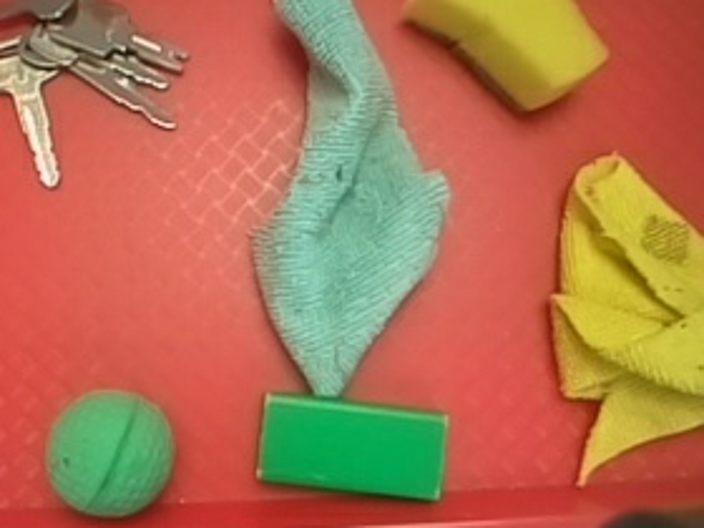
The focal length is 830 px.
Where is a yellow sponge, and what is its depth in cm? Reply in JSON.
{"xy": [509, 23], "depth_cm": 26.4}
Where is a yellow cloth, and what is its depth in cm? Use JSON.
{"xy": [665, 328], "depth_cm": 26.0}
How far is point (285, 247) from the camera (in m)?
0.266
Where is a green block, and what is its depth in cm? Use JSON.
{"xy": [353, 446], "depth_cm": 26.5}
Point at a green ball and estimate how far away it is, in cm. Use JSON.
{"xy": [111, 453], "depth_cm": 25.0}
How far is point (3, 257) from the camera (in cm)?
28.3
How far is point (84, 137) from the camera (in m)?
0.286
